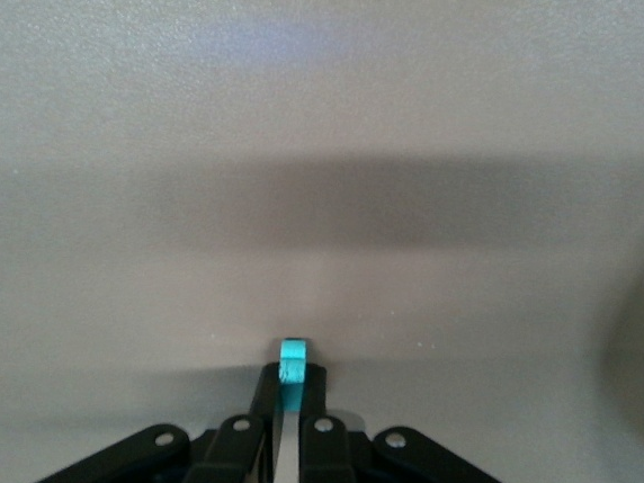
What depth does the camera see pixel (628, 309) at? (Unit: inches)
6.1 inches.
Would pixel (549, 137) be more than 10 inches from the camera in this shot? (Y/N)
N.
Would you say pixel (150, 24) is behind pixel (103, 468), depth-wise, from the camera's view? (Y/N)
Y.
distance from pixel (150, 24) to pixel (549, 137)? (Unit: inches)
5.0 inches.
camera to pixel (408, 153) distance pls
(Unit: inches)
5.5 inches.
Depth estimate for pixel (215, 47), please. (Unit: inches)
5.0 inches.
